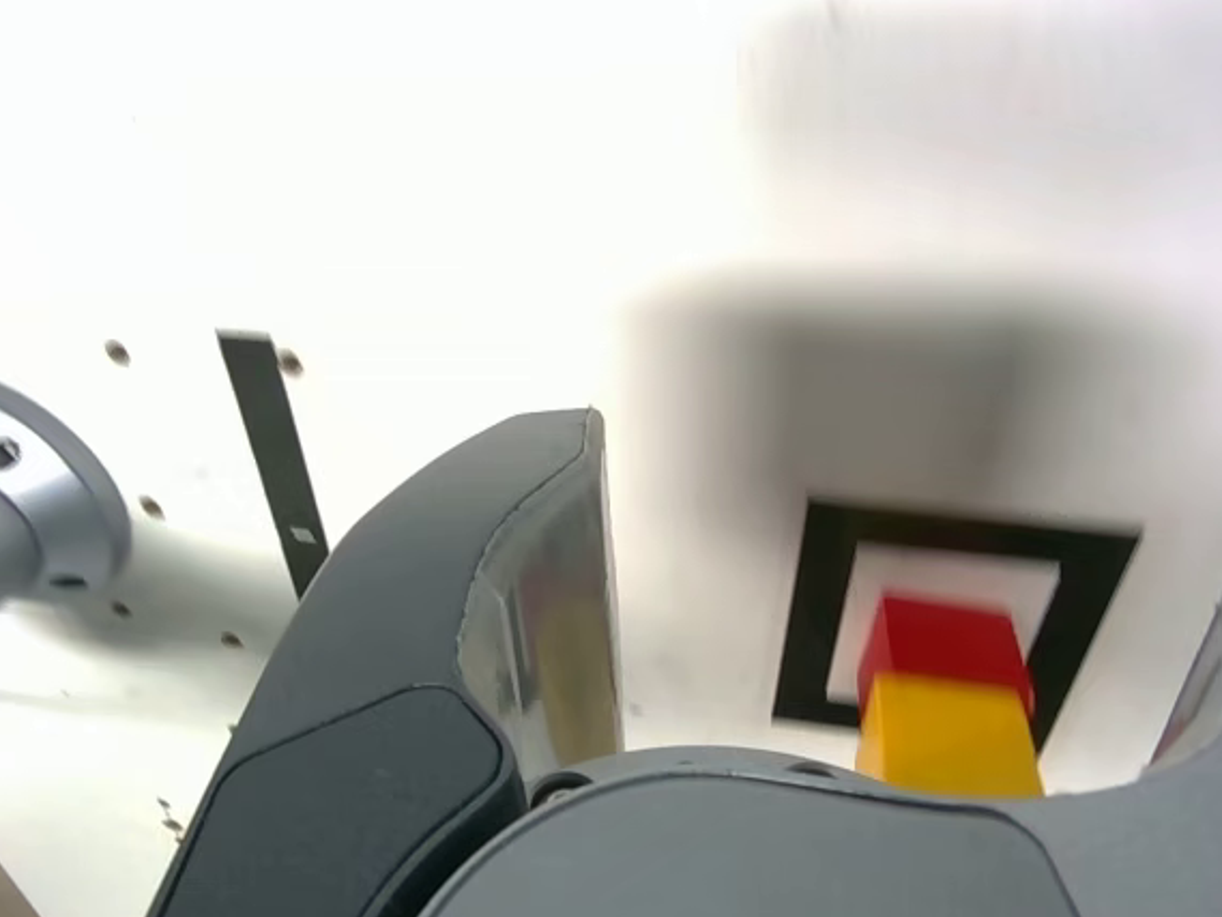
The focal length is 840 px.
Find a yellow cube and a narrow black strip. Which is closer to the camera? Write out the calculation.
Yellow cube: pixel (935, 735), depth ≈ 23.3 cm
Narrow black strip: pixel (252, 364), depth ≈ 27.3 cm
Comparison: 23.3 < 27.3
Answer: yellow cube
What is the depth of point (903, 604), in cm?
27.2
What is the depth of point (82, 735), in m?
0.431
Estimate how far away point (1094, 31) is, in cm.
17.8
